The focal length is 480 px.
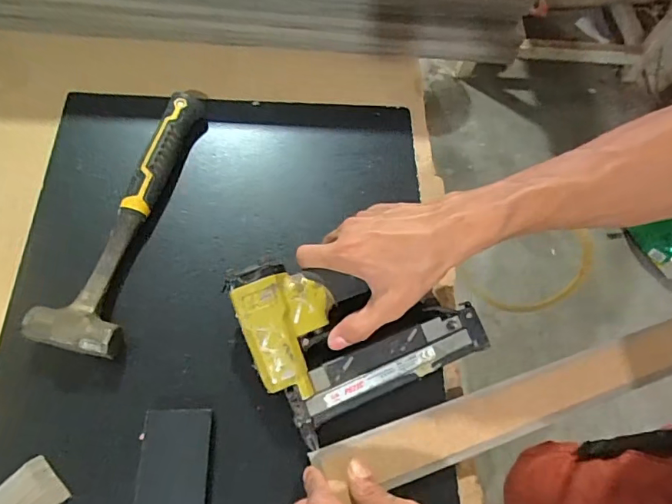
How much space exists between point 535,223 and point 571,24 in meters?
1.984

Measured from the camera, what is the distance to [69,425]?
1.248 ft

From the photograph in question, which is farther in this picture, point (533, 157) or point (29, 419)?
point (533, 157)

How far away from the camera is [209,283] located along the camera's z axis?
17.35 inches

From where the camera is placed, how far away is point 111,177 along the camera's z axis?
0.483m

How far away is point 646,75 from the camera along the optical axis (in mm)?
1825

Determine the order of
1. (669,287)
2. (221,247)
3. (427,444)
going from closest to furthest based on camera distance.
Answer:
(427,444)
(221,247)
(669,287)

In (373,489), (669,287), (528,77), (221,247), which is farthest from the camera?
(528,77)

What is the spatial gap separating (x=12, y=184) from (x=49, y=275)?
0.108 m

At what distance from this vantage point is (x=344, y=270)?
384 millimetres

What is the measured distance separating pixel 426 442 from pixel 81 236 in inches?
14.47

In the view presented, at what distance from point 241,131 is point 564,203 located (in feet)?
1.091

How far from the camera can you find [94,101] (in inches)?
20.42

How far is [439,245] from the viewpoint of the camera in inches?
14.10

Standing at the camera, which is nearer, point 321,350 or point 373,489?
point 373,489

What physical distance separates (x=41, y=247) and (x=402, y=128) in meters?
0.390

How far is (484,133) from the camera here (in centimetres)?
171.5

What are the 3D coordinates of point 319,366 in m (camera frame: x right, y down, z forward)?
(-0.013, 0.093, 0.391)

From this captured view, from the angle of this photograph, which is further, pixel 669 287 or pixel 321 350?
pixel 669 287

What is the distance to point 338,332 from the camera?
38.8 cm

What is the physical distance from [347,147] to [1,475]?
0.422m

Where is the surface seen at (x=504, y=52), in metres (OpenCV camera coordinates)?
(0.208, -0.246, 0.590)

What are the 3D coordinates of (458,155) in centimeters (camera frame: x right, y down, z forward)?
(42.7, -33.6, 166.9)
